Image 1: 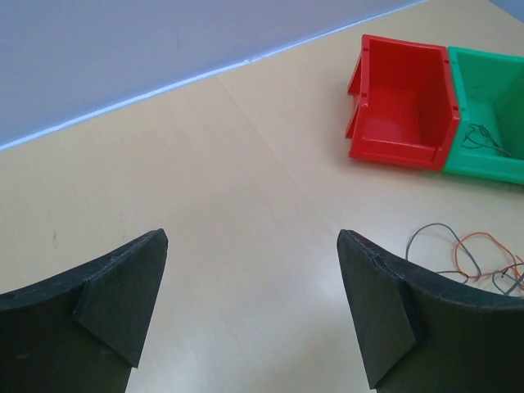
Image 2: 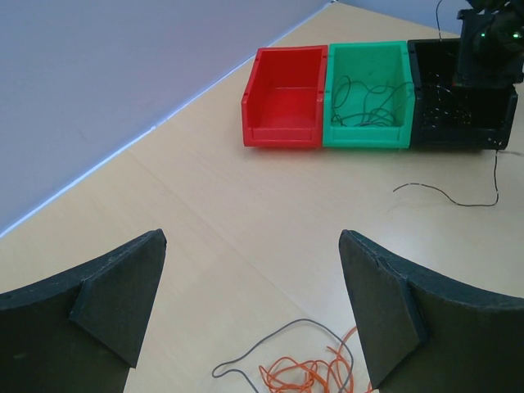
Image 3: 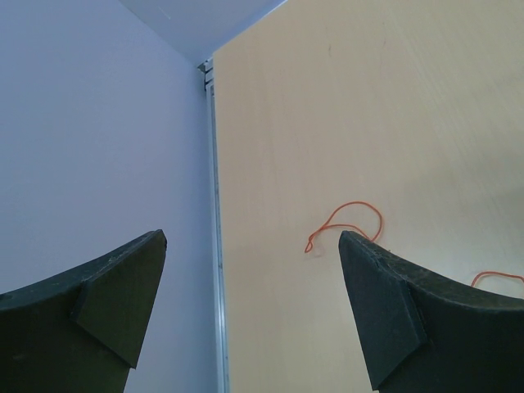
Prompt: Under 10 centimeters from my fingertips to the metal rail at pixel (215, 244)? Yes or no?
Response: no

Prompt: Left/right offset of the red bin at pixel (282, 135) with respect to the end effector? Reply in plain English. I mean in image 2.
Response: Centering the tool tip on the red bin at pixel (282, 135) calls for a sideways translation of 3.5 centimeters right.

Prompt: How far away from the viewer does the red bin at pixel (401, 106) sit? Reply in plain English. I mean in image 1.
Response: From the look of it, the red bin at pixel (401, 106) is 48.7 centimeters from the camera.

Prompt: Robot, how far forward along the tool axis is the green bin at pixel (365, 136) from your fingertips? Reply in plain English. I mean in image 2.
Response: The approach depth from the fingertips to the green bin at pixel (365, 136) is about 27.6 centimeters.

